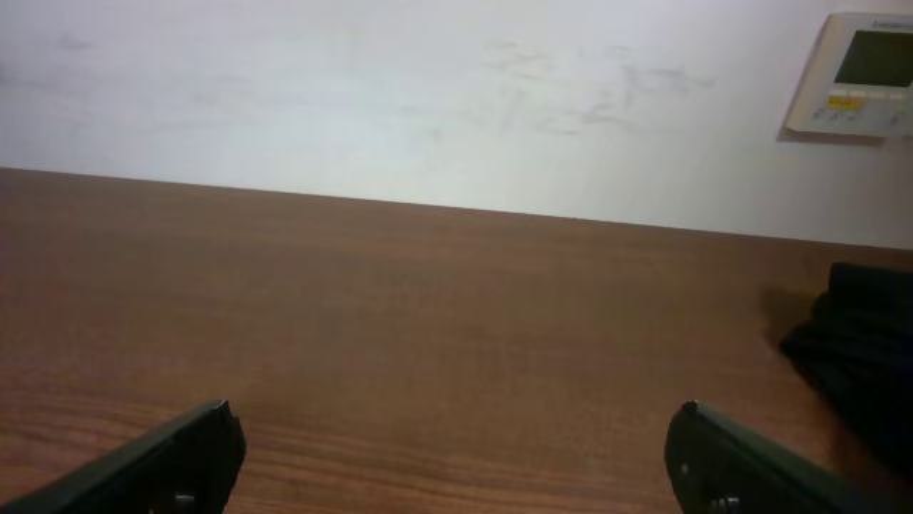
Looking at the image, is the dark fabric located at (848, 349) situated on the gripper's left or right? right
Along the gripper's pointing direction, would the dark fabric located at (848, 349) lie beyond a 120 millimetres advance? yes
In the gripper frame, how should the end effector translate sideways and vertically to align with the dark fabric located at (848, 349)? 304 millimetres to the right, then 141 millimetres down
